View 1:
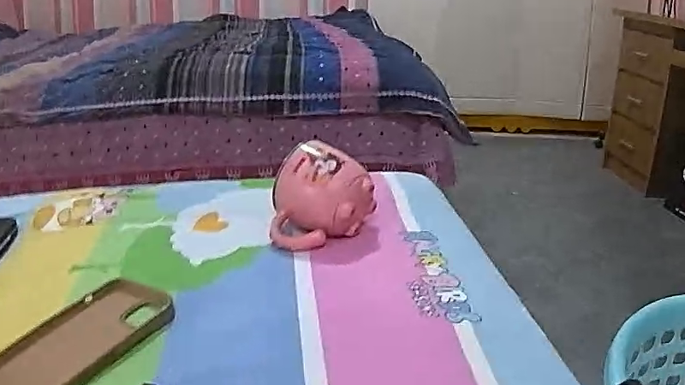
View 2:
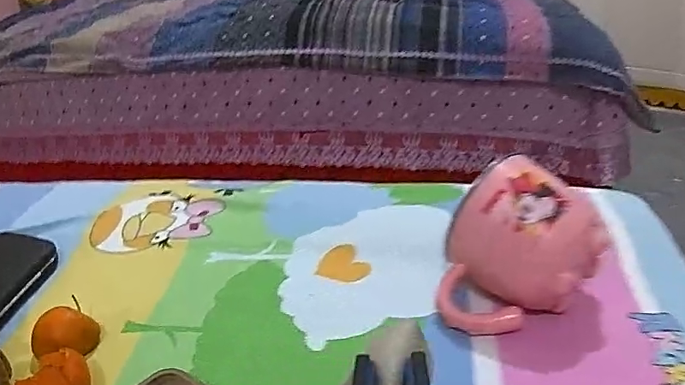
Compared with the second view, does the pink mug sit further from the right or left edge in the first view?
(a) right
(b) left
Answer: (a)
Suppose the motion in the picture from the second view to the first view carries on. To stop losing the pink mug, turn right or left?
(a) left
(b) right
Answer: (a)
